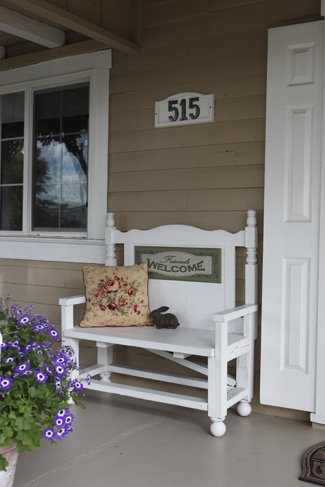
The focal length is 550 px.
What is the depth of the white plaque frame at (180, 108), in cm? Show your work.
Endpoints: (154, 111), (214, 106)
Real span ≈ 39.9 cm
Apparent span = √((214 − 154)² + (111 − 106)²) = 60 px
Depth = focal length × real span ÷ apparent span = 550 × 39.9 ÷ 60 = 365.8 cm
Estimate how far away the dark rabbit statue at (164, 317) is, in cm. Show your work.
Endpoints: (149, 317), (177, 317)
Real span ≈ 17.1 cm
Apparent span = 177 − 149 = 28 px
Depth = focal length × real span ÷ apparent span = 550 × 17.1 ÷ 28 = 335.9 cm
